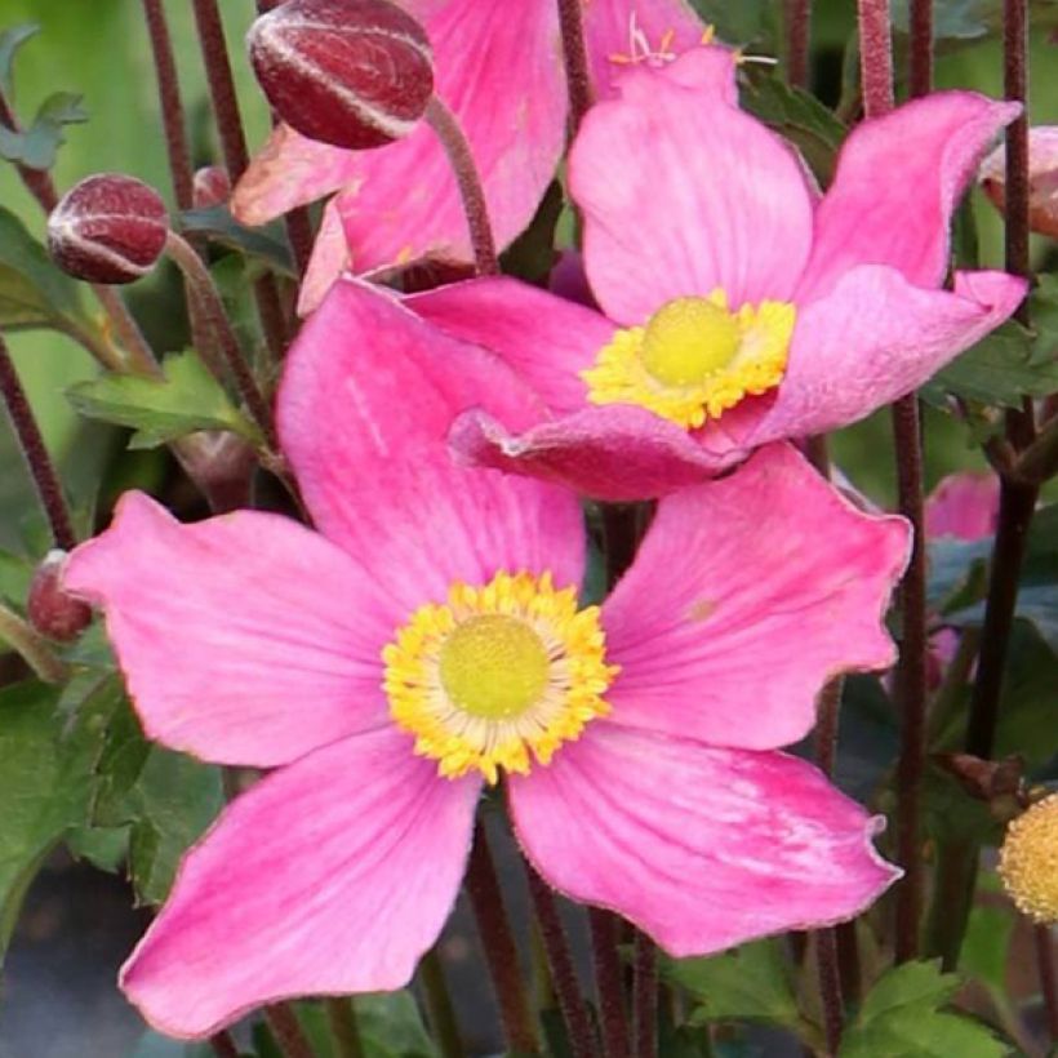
How far into the scene is the pink petal at pixel (696, 838), counting from the camera (inches)? Roughly is fine. Tell me briefly. -> The depth is 10 inches.
Estimate how far from the lens the yellow stamen ring at pixel (498, 674) is. Report lengths in inches. Roughly is fine. Tell me briefly. -> Somewhere near 11 inches.
Where along the depth axis is the pink anemone flower at pixel (479, 687), counting from the camera (inches)? Roughly is fine. Tell me briefly. -> Roughly 11 inches from the viewpoint.
Kindly provide the distance between the green leaf at pixel (164, 401) and the yellow stamen ring at pixel (498, 674). Report lengths in inches. Roughly is fine. Tell me briefly. -> Roughly 2 inches.
Give the depth of point (443, 844) relative to the camera. Report lengths in inches. Roughly is fine. Tell me briefly. -> 10 inches from the camera.
